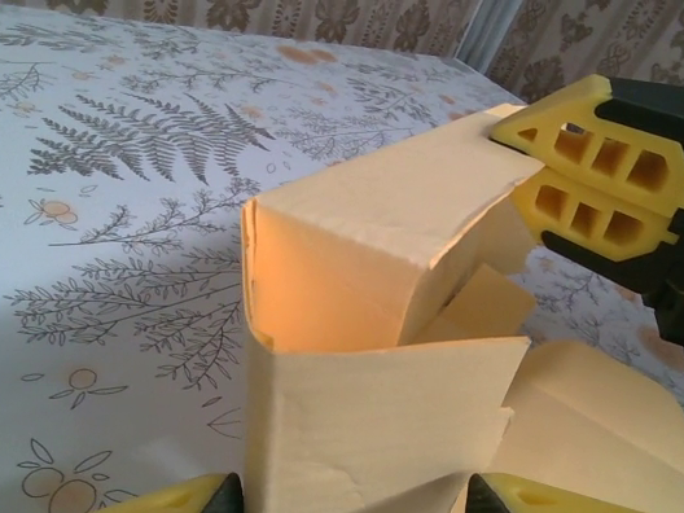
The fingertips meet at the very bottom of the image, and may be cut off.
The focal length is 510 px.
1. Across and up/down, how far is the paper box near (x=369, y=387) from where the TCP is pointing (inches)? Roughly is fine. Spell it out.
Zero inches to the right / one inch up.
